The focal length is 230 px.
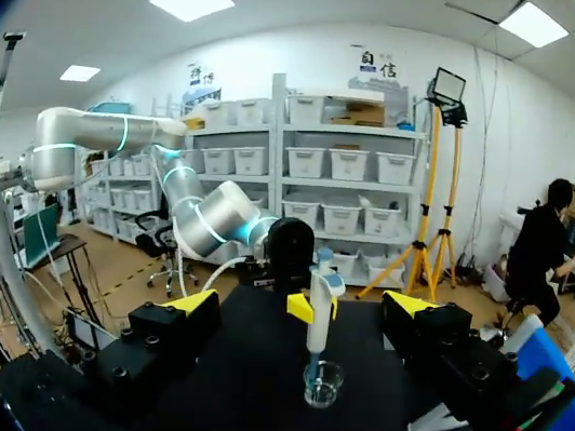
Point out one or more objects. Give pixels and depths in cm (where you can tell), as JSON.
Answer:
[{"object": "pipette", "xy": [319, 311], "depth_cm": 24.4}, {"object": "beaker", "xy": [324, 384]}]

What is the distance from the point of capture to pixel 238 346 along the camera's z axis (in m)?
0.452

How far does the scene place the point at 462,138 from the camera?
1.678m

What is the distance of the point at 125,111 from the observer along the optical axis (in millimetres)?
2544

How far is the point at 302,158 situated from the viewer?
167.5cm

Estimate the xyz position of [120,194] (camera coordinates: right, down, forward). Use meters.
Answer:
(-2.217, -0.261, 2.419)

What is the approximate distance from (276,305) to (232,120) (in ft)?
5.642

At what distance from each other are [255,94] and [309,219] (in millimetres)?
1446

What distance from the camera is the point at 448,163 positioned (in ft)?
5.790

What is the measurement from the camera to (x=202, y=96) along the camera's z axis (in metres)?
2.305

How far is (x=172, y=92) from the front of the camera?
2397 mm

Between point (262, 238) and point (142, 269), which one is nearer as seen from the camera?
point (262, 238)

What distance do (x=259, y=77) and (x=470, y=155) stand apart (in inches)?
91.93

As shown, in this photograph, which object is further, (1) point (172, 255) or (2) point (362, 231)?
(1) point (172, 255)

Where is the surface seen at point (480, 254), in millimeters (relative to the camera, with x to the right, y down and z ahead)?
(2181, 456, 1878)

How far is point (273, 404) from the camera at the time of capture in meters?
0.307

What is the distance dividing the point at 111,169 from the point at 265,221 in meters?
3.103

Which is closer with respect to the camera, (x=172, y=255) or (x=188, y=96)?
(x=172, y=255)
